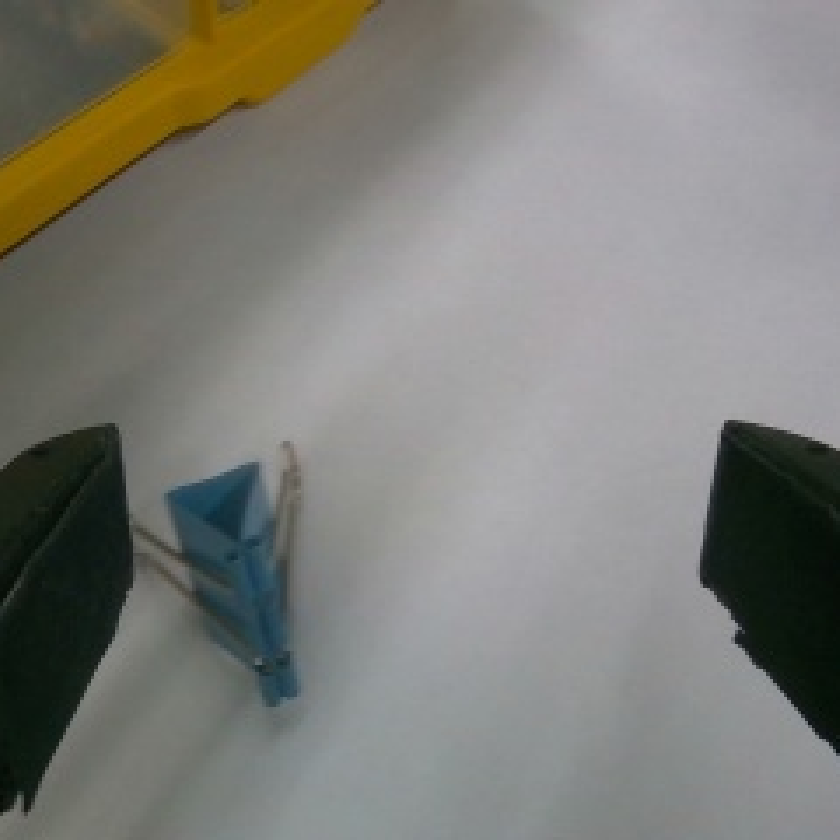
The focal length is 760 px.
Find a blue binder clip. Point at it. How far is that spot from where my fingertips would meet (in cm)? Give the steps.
Where the fingertips would meet: at (408, 470), depth ≈ 11.4 cm
Blue binder clip: at (232, 554), depth ≈ 13.9 cm
Forward = object depth - fingertip depth = 13.9 - 11.4 = 2.5 cm
Right of the fingertips ≈ -3.0 cm
Down from the fingertips ≈ 1.7 cm
Total distance = sqrt(forward^2 + right^2 + down^2) = sqrt(2.5^2 + (-3.0)^2 + 1.7^2) = 4.3 cm
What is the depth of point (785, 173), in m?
0.267
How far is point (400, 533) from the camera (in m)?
0.190
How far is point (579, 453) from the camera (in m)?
0.206
